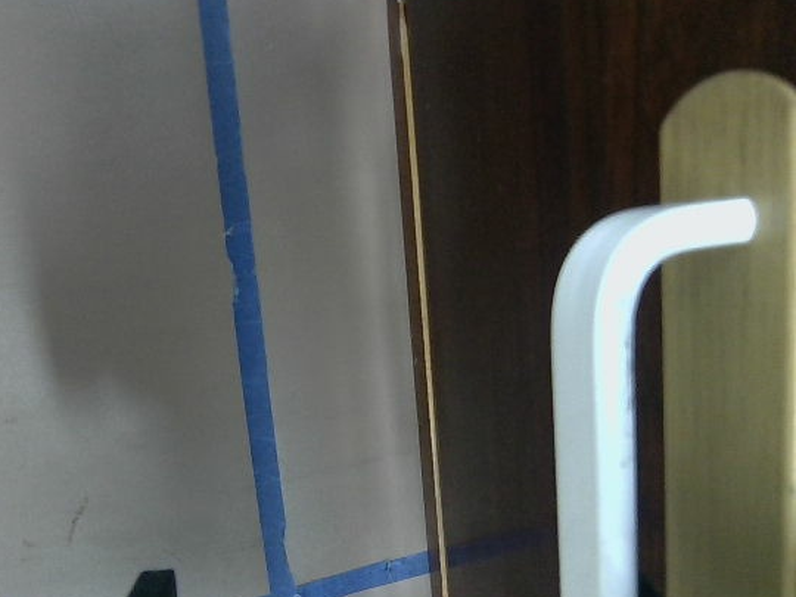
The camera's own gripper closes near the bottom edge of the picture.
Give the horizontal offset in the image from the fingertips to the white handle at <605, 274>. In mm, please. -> Approximately 33mm right.
